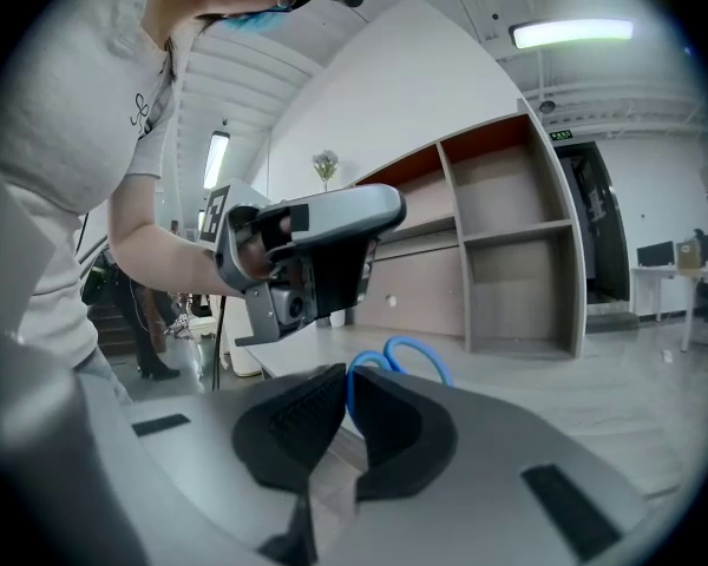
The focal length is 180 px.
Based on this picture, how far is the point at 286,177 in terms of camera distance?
132.3cm

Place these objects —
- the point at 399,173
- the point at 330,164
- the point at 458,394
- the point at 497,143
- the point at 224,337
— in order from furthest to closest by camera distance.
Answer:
the point at 224,337, the point at 330,164, the point at 399,173, the point at 497,143, the point at 458,394

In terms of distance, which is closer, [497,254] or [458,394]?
[458,394]

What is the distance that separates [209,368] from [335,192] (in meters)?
1.91

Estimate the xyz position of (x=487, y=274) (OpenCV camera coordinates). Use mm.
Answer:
(381, -24, 438)

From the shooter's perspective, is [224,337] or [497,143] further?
[224,337]

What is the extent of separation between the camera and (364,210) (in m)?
0.10

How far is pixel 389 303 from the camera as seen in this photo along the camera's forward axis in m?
0.69

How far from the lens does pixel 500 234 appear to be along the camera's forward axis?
1.017 feet

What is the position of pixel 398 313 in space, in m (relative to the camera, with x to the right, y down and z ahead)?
(0.169, 0.116, 0.666)

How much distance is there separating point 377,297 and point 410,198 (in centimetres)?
40.6

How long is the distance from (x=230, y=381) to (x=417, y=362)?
4.466 ft

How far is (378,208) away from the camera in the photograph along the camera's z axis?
0.10 meters

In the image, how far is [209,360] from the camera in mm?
1436

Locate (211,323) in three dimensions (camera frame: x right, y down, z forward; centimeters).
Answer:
(-118.1, 34.1, 124.1)

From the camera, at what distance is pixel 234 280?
0.12 m

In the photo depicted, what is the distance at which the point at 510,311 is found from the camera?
40.0 centimetres

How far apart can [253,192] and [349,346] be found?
498 millimetres

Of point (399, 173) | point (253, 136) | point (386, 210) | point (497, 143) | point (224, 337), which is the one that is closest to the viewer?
point (386, 210)

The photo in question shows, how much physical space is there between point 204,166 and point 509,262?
11.685ft

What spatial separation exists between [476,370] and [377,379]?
325mm

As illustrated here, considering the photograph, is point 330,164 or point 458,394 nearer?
point 458,394

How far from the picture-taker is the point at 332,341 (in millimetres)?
602
